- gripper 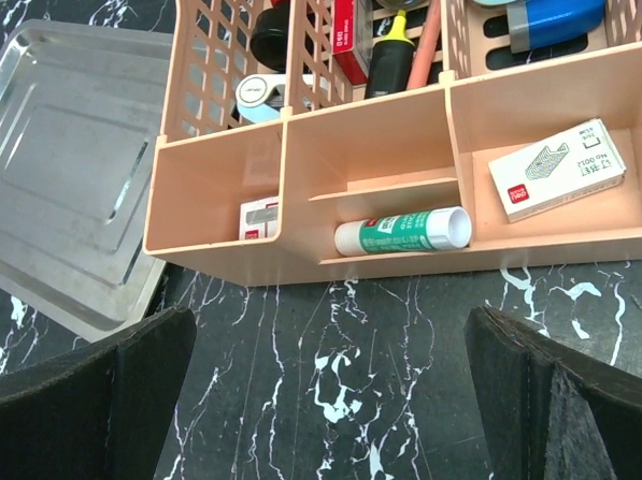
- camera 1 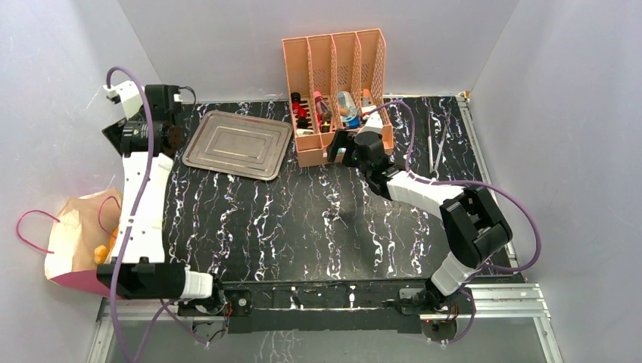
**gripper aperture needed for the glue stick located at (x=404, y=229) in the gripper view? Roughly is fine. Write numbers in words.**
two centimetres

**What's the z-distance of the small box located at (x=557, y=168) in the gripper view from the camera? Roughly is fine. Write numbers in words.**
twenty-two centimetres

